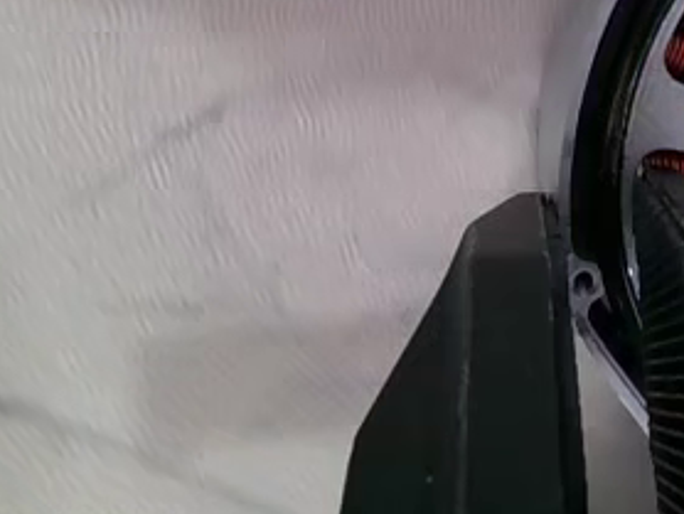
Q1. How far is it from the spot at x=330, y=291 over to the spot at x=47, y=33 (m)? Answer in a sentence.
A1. Between the spot at x=330, y=291 and the spot at x=47, y=33, the distance is 0.043 meters.

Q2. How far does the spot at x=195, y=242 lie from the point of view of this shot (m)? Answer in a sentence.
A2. The distance from the camera to the spot at x=195, y=242 is 0.118 meters.

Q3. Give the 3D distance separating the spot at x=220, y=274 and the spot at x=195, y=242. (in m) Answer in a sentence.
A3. The Euclidean distance from the spot at x=220, y=274 to the spot at x=195, y=242 measures 0.005 meters.

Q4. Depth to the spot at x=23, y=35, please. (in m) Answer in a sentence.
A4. The spot at x=23, y=35 sits 0.111 meters from the camera.

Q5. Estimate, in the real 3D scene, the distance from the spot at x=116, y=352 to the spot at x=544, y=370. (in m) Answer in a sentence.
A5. The segment joining the spot at x=116, y=352 and the spot at x=544, y=370 has a length of 0.066 meters.

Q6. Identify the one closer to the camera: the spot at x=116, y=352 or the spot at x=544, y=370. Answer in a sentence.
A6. Between the spot at x=116, y=352 and the spot at x=544, y=370, the one that comes first in depth is the spot at x=544, y=370.

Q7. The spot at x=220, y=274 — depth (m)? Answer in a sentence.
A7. The z-distance from the camera to the spot at x=220, y=274 is 0.119 meters.

